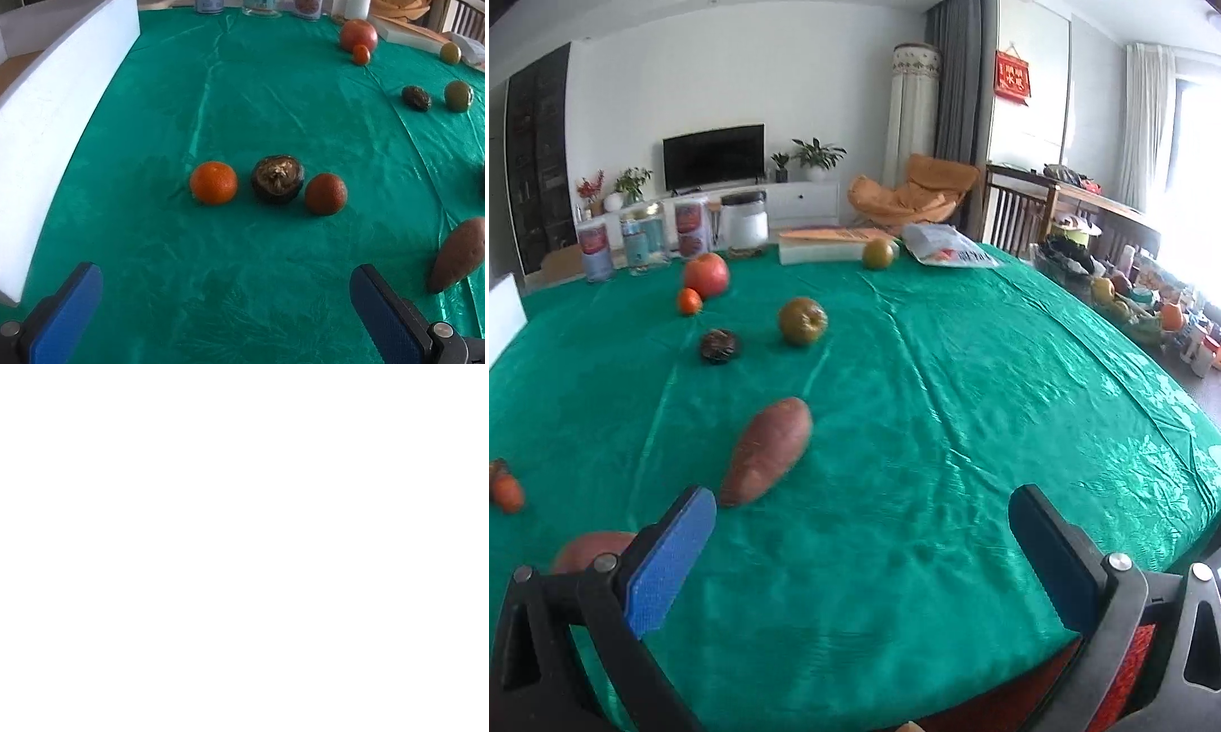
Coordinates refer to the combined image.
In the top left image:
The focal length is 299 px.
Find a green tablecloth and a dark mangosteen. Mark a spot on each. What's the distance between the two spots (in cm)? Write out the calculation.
Green tablecloth: pixel (253, 102), depth ≈ 32.6 cm
Dark mangosteen: pixel (278, 179), depth ≈ 21.4 cm
Offset in the image plane ≈ 8.7 cm
Depth offset = 32.6 - 21.4 = 11.2 cm
Distance = √(offset in the image plane² + depth offset²) = √(8.7² + 11.2²) = 14.2 cm
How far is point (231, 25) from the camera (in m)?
0.514
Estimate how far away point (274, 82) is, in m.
0.358
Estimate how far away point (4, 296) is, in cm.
14.9
